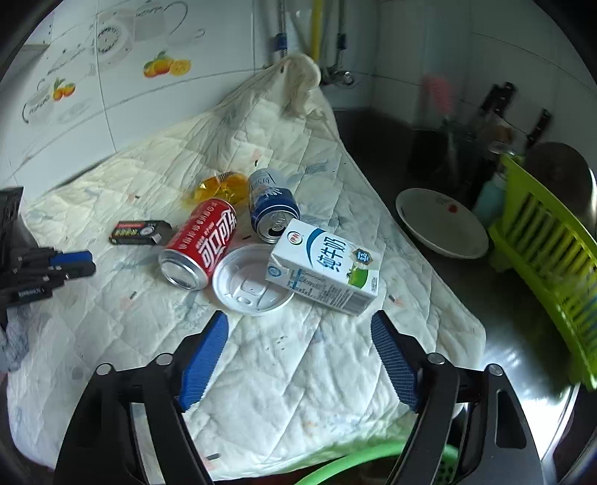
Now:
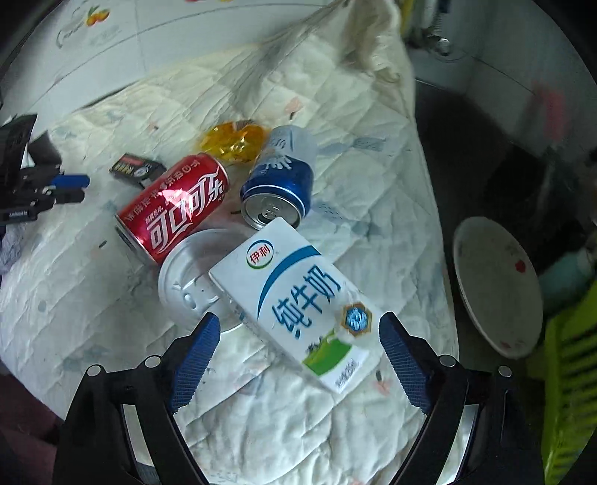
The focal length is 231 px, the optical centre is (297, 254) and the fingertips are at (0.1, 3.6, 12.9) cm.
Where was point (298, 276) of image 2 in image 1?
[320, 243]
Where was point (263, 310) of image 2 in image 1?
[313, 262]
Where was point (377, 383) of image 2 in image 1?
[393, 302]
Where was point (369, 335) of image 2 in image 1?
[373, 262]
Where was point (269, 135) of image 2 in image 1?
[249, 180]
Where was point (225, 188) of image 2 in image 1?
[236, 220]
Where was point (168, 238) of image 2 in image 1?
[214, 259]
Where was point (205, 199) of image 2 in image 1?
[228, 228]
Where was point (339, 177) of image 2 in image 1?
[306, 196]
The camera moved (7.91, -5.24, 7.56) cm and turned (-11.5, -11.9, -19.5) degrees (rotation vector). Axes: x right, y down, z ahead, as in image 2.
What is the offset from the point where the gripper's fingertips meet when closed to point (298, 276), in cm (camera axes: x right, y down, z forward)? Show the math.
Same point in image 1: (320, 243)
Lens distortion: small
With the camera's turn undone = (320, 243) rotated by (11.5, 11.9, 19.5) degrees = (382, 212)
Shift in x = 382 − 298 = 84 px
Pixels from centre = 382 − 297 = 85 px
Depth = (focal length × move right − pixels from centre × move ahead) / shift = (231 × 7.91 − 85 × 7.56) / 84 = (1827.21 − 642.6) / 84 = 1184.61 / 84 = 14.1 cm
Right of the camera = (x − centre x) × depth / focal length = (298 − 297) × 14.1 / 231 = 0.1 cm
Down from the camera = (y − centre y) × depth / focal length = (276 − 254) × 14.1 / 231 = 1.3 cm
Offset = (right, down, depth) − fingertips = (0.1, 1.3, 14.1) − (0.1, 3.6, 12.9) = (0.0, -2.3, 1.2) cm
If I closed now, would that point be between the fingertips? no
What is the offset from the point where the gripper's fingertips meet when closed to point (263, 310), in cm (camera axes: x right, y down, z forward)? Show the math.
Same point in image 1: (313, 262)
Lens distortion: small
With the camera's turn undone = (313, 262) rotated by (11.5, 11.9, 19.5) degrees = (367, 229)
Shift in x = 367 − 263 = 104 px
Pixels from centre = 367 − 297 = 70 px
Depth = (focal length × move right − pixels from centre × move ahead) / shift = (231 × 7.91 − 70 × 7.56) / 104 = (1827.21 − 529.2) / 104 = 1298.01 / 104 = 12.5 cm
Right of the camera ≈ -1.9 cm
Down from the camera ≈ 3.2 cm
Offset = (right, down, depth) − fingertips = (-1.9, 3.2, 12.5) − (0.1, 3.6, 12.9) = (-2.0, -0.4, -0.4) cm
If I closed now, would that point be between the fingertips? maybe
